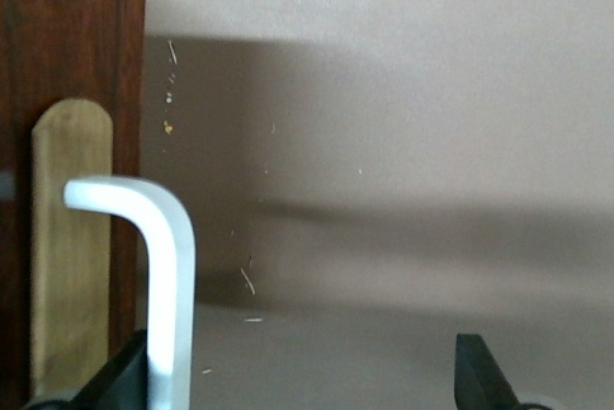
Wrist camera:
Hand cam up/down from the gripper axis for the white handle near (137, 199): up
lateral correction for the white handle near (137, 199): left by 4.4 centimeters
